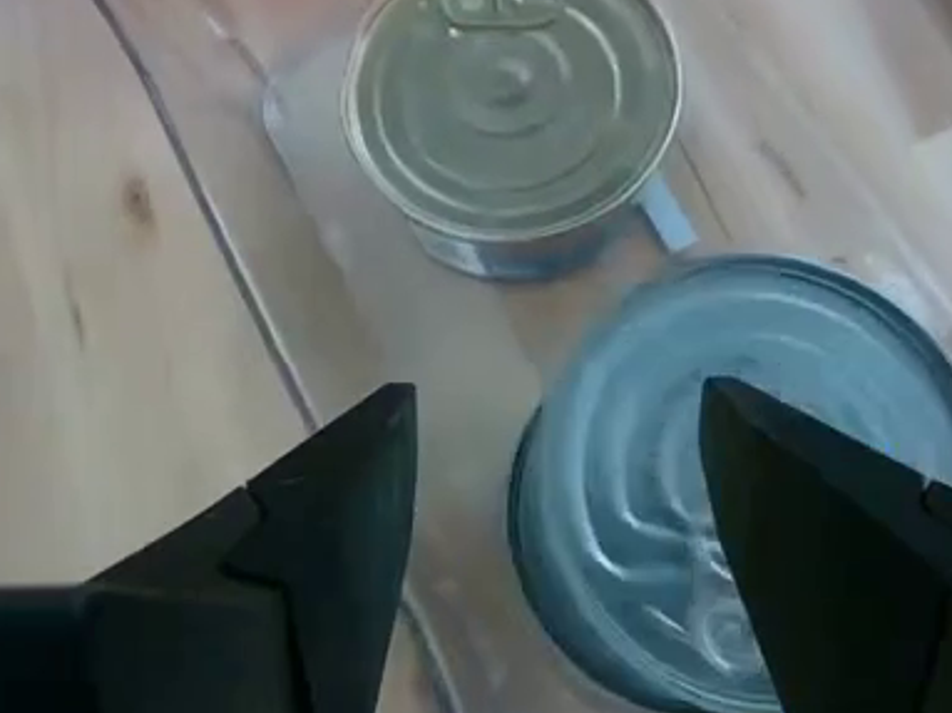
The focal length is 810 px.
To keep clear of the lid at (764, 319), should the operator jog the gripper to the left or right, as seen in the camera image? Left.
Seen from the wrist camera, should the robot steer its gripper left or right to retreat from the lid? Left.
